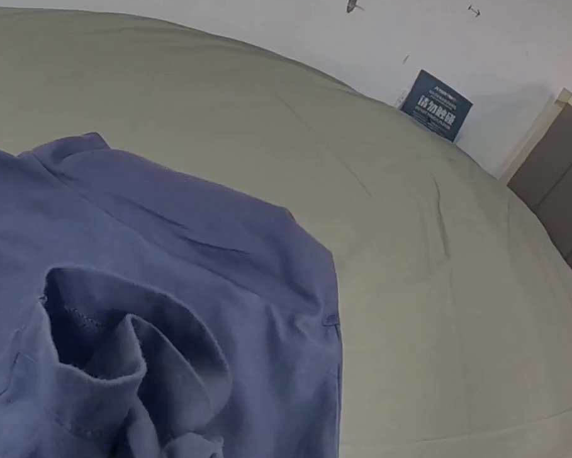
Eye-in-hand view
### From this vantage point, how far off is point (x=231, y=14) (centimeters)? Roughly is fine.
Around 75 centimeters.

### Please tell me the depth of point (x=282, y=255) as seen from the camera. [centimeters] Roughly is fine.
Roughly 20 centimeters.

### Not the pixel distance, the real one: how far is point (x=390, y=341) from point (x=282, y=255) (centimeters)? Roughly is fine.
Approximately 11 centimeters.

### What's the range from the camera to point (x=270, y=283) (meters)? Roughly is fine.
0.20 meters, roughly.

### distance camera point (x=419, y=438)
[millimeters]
Its depth is about 195 millimeters.

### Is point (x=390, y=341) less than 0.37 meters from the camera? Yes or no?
Yes

